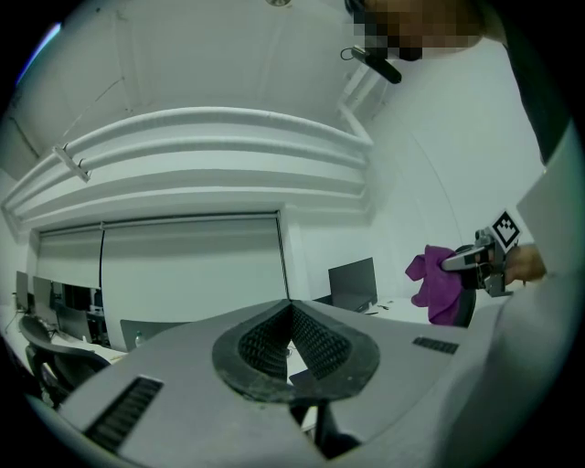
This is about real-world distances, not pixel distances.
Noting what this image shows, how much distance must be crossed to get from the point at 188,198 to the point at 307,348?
1150 millimetres

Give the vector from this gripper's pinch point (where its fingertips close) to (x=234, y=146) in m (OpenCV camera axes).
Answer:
(-0.363, -0.592, 0.634)

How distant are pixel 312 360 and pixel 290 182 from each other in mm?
1274

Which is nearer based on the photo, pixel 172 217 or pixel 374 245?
pixel 172 217

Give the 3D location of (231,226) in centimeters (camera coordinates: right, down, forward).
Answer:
(-51.4, -5.7, 113.3)

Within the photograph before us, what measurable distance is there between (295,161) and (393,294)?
1677mm

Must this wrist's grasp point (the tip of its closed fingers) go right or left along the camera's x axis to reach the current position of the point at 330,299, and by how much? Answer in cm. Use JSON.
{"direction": "right", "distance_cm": 28.3}

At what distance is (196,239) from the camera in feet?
3.268

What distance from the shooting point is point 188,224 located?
3.297 ft

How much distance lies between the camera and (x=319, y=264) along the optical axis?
1.109 m

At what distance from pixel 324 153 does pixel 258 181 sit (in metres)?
0.583

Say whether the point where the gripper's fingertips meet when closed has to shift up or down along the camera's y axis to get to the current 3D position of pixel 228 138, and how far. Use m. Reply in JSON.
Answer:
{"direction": "up", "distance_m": 0.626}

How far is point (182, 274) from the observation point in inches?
34.72

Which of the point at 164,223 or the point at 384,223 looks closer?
the point at 164,223

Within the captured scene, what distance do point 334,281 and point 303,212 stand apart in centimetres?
64.4

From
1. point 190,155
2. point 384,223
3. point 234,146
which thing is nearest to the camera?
point 234,146

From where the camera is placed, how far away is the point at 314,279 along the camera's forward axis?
1.058 metres

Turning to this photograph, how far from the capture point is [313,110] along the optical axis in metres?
1.623

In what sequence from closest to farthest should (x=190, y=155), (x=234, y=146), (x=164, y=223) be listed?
(x=234, y=146) → (x=190, y=155) → (x=164, y=223)

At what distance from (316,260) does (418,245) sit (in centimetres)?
99.5

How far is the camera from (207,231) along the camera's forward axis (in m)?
1.047

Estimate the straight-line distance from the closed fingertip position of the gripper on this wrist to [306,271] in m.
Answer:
0.945

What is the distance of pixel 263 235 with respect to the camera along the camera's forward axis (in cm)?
121.0

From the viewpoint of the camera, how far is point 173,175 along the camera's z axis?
803 mm

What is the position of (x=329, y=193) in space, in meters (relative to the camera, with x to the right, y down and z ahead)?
(0.397, -0.413, 1.384)

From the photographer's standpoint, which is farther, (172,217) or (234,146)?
(172,217)

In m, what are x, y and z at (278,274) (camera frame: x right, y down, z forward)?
(-0.113, 0.360, 1.151)
